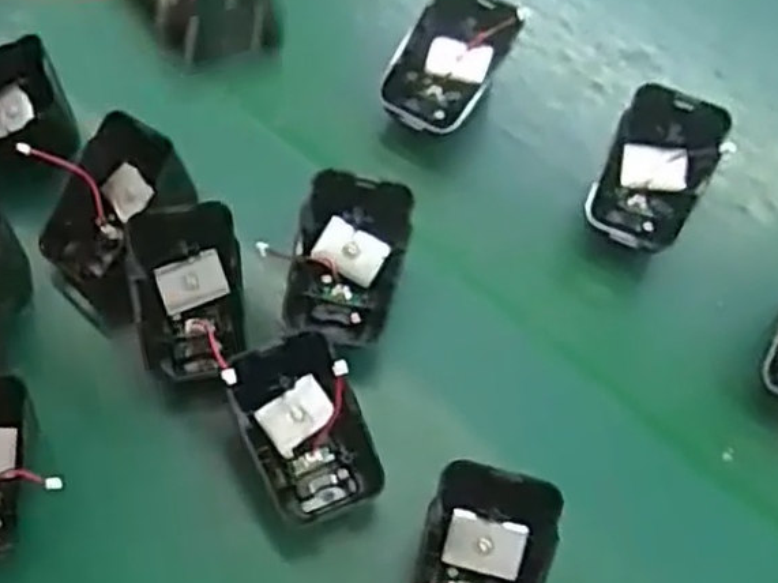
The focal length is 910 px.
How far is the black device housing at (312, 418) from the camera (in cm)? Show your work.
Endpoints: (274, 344), (334, 518)
True span: about 7.1 cm
Span in pixels = sqrt((334 - 274)^2 + (518 - 344)^2) = 184 px
Depth = focal length * true span / span in pixels = 910 * 7.1 / 184 = 35.1 cm
